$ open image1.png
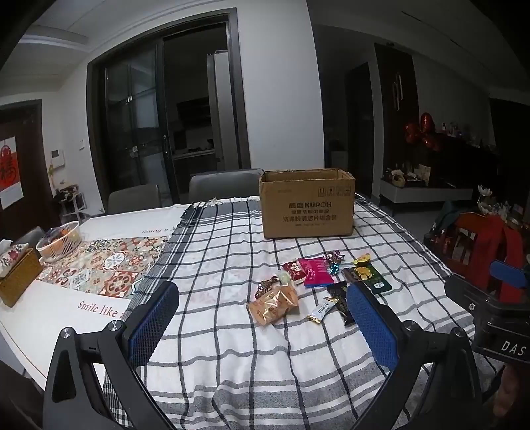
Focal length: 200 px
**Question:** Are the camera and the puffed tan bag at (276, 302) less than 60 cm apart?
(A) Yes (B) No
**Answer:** (A)

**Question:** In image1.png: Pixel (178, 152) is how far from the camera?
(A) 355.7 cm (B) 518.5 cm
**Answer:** (A)

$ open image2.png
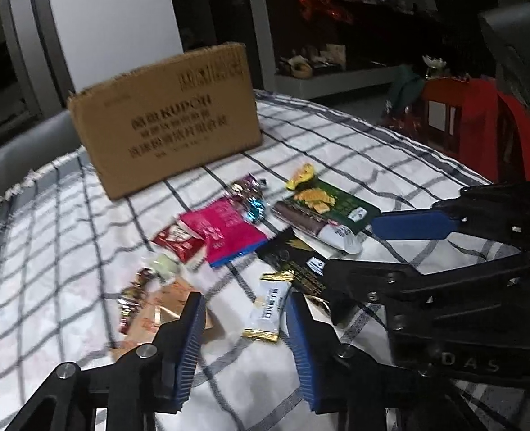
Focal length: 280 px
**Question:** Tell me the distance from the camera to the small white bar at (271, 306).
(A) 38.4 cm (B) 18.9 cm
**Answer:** (B)

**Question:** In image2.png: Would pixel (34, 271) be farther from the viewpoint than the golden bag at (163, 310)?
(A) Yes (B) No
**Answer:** (A)

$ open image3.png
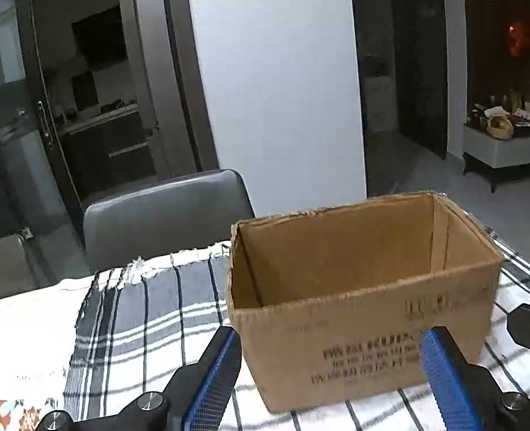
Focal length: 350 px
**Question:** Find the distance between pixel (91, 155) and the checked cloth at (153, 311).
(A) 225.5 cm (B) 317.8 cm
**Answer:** (B)

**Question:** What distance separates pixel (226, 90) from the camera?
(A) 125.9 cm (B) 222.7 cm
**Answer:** (A)

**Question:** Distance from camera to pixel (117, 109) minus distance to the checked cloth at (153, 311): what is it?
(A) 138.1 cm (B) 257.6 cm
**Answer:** (B)

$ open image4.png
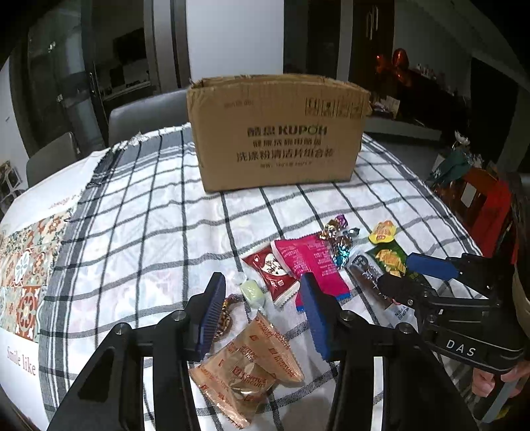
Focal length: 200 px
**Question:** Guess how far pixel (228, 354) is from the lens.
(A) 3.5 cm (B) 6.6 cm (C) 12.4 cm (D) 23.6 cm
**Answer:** (C)

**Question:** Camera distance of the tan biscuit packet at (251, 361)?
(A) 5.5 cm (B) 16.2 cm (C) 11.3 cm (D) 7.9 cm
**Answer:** (C)

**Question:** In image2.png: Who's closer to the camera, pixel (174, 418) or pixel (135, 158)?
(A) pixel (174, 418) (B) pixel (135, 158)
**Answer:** (A)

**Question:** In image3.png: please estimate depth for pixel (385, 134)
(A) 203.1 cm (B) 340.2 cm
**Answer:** (B)

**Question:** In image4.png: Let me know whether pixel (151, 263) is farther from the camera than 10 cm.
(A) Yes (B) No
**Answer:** (A)

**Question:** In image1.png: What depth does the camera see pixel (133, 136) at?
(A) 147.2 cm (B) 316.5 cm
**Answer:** (A)

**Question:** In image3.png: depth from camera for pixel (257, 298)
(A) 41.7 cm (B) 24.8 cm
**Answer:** (A)

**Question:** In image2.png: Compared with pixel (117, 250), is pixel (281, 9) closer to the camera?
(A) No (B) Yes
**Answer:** (A)

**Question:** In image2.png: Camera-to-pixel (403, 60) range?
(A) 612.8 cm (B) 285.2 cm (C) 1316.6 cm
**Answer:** (B)

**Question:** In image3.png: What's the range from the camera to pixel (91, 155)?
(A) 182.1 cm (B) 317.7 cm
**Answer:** (B)

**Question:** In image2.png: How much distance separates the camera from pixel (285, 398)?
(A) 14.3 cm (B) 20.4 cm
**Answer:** (A)

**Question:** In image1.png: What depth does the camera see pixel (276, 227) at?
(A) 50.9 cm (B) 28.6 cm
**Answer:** (A)

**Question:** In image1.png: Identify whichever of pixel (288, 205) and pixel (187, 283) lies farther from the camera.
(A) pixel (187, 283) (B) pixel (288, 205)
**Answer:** (B)

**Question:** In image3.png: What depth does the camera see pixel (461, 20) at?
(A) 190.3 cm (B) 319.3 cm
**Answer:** (A)

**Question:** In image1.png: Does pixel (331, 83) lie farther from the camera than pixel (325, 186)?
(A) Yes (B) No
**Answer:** (A)

